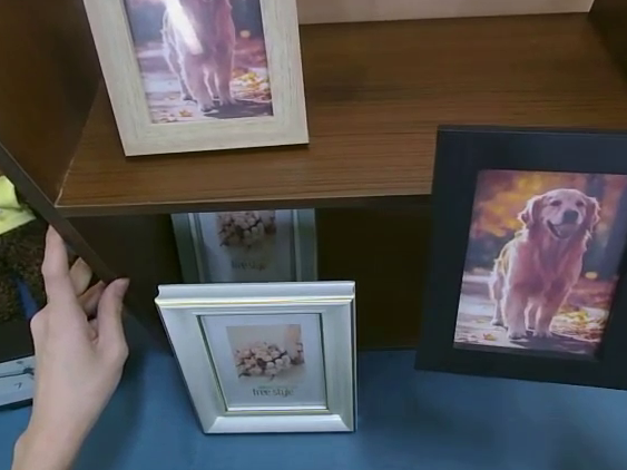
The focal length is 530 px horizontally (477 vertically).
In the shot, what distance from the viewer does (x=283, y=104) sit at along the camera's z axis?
1.061 feet

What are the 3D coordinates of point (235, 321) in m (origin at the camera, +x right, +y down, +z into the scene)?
(-0.063, 0.078, 0.432)

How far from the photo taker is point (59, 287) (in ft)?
1.195

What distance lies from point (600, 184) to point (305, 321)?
0.252m

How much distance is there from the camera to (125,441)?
1.749 feet

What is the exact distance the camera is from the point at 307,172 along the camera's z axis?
0.334 metres

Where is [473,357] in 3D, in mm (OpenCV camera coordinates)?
(92, 78, 303)

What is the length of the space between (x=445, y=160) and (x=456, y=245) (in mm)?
48

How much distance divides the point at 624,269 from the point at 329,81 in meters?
0.238

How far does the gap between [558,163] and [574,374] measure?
14.0 centimetres

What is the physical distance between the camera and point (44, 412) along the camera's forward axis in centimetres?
36.9

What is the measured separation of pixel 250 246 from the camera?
55.7 cm

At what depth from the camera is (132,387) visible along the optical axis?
1.843 feet

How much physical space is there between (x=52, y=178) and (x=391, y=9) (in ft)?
0.968

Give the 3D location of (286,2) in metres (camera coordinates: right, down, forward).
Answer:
(-0.015, -0.145, 0.295)

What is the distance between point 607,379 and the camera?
292 mm

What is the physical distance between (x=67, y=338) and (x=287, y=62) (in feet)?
0.836

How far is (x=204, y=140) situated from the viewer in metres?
0.334
